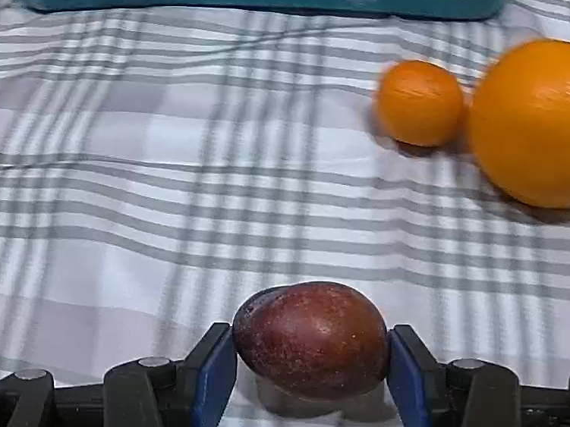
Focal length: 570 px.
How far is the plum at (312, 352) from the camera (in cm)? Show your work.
Physical size ~ 3.1 cm
Endpoints: (305, 282), (318, 402)
Size in the image = sqrt((318 - 305)**2 + (402 - 282)**2) = 121 px
Distance = focal length * physical size / size in the image = 570 * 3.1 / 121 = 14.6 cm
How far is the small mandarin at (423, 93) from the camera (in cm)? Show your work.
Physical size ~ 3.6 cm
Endpoints: (410, 145), (431, 63)
Size in the image = sqrt((431 - 410)**2 + (145 - 63)**2) = 85 px
Distance = focal length * physical size / size in the image = 570 * 3.6 / 85 = 24.1 cm
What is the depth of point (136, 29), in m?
0.28
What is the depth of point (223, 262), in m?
0.21
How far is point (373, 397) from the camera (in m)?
0.18
